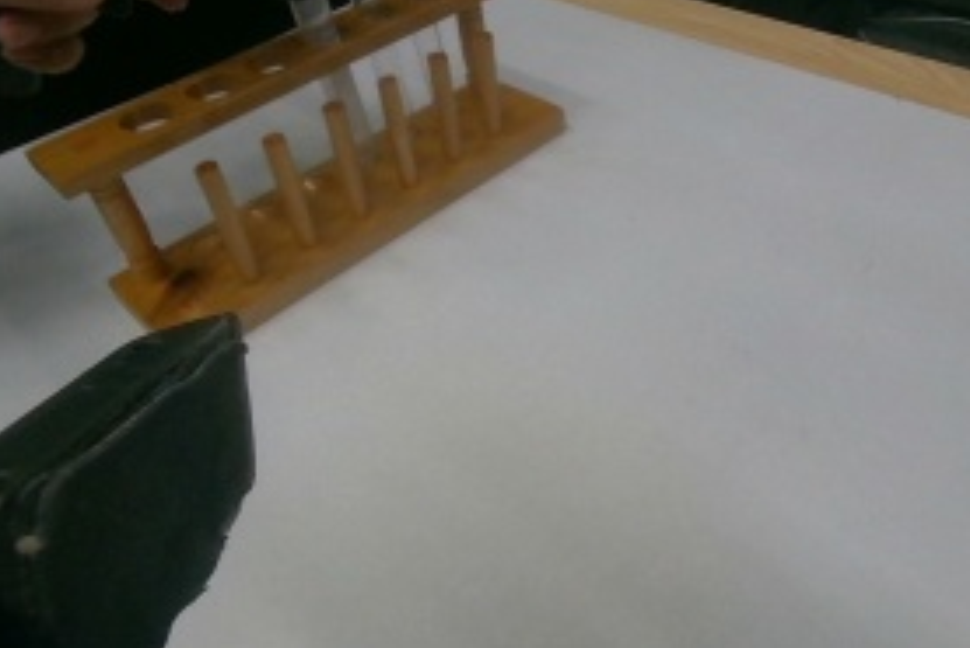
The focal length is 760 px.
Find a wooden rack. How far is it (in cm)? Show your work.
Pixel: (271, 246)
Edges: (119, 246), (494, 79)
Size in the image = √((494 − 119)² + (246 − 79)²) = 411 px
Actual size ≈ 19.8 cm
Depth = focal length × actual size ÷ size in the image = 760 × 19.8 ÷ 411 = 36.6 cm
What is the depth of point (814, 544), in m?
0.243
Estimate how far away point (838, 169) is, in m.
0.392
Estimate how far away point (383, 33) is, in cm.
35.6
